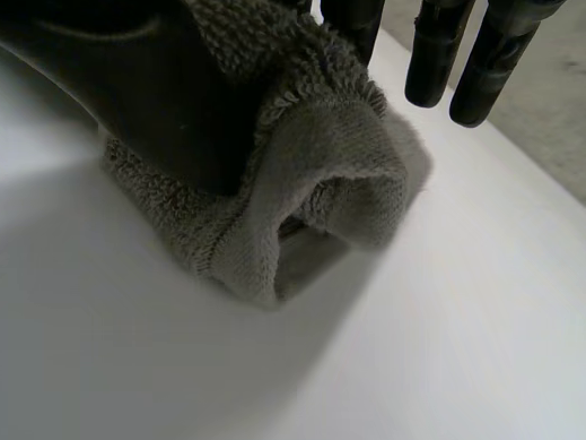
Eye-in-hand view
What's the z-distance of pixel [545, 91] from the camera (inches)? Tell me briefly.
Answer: Looks like 21.5 inches.
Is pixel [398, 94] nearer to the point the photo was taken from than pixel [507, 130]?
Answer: yep
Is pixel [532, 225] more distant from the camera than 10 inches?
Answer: yep
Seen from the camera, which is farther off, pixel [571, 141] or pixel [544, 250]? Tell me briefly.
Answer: Pixel [571, 141], I'd say.
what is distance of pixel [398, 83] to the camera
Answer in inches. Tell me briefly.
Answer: Estimated at 18.5 inches.
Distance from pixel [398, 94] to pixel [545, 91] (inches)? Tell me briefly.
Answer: Approximately 9.1 inches.
